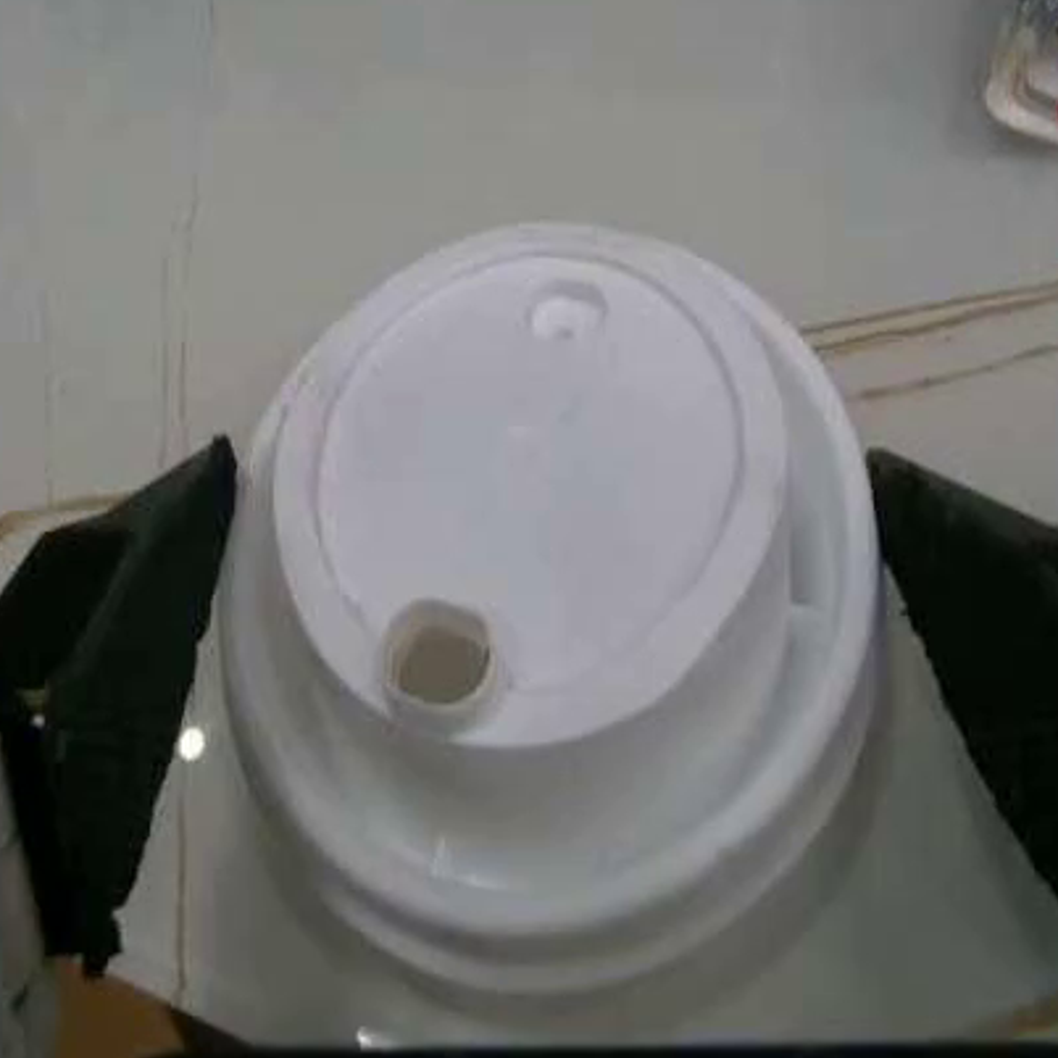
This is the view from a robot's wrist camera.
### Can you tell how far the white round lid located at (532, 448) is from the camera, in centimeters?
Roughly 11.5 centimeters.

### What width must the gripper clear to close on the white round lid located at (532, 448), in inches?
The white round lid located at (532, 448): about 2.6 inches.

